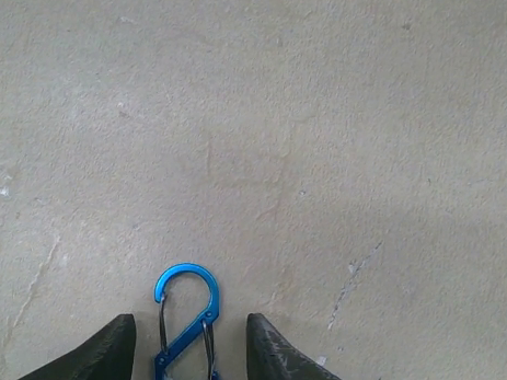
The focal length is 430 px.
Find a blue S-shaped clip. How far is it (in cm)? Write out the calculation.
Position in the image: (187, 336)
Endpoints: (160, 337), (214, 337)
Size in the image = 214 - 160 = 54 px
Physical size ≈ 1.9 cm
Distance = focal length * physical size / size in the image = 430 * 1.9 / 54 = 15.1 cm
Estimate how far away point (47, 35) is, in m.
0.155
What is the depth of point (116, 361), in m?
0.118
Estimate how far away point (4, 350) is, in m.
0.153
